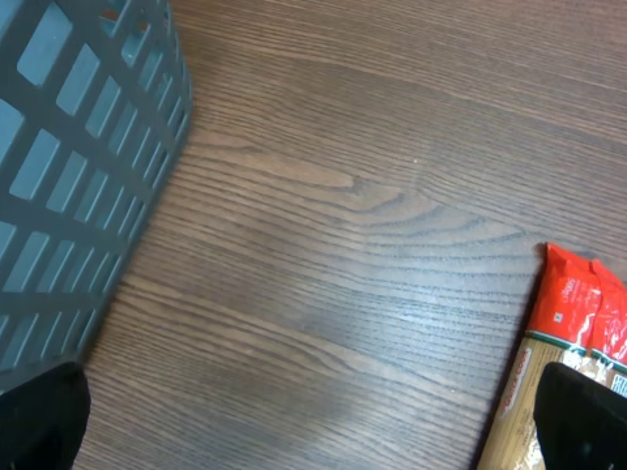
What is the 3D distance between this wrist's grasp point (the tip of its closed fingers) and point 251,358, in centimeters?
21.4

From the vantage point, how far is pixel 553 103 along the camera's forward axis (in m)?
0.336

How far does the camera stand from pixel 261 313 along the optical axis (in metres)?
0.304

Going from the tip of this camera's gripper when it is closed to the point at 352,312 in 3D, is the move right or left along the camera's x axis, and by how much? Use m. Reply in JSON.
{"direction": "right", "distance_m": 0.030}

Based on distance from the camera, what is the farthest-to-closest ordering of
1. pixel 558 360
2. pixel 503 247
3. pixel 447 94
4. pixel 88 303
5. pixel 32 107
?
pixel 447 94, pixel 503 247, pixel 558 360, pixel 88 303, pixel 32 107

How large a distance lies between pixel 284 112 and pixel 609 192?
25.5cm

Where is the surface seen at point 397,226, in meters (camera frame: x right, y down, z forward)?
(0.062, -0.006, 0.317)

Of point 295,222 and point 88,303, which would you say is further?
point 295,222

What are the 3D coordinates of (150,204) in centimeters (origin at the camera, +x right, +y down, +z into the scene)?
(-11.1, -2.1, 28.7)

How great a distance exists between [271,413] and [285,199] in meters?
0.153

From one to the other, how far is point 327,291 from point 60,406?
0.233 metres

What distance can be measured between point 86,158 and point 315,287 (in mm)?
175

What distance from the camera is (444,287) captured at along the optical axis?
1.012ft

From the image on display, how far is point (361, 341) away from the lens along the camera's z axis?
0.988 feet

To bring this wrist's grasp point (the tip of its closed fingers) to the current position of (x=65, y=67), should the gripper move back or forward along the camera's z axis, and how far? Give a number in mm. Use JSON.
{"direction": "forward", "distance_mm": 56}

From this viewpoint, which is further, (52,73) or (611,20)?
(611,20)

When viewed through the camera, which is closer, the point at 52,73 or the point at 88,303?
the point at 52,73

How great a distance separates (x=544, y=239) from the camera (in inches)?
12.41

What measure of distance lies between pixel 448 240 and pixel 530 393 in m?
0.236

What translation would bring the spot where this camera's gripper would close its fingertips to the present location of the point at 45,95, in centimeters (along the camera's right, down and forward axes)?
(-9.1, -8.3, 5.1)

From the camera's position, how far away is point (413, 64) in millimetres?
342

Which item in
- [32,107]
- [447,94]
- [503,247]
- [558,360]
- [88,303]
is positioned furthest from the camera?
[447,94]

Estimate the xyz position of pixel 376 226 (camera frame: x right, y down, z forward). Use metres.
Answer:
(0.047, -0.006, 0.317)

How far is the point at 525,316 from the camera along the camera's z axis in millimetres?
305

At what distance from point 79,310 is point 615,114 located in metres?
0.407

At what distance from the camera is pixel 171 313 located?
0.304 m

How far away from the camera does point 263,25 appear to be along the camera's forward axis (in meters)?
0.348
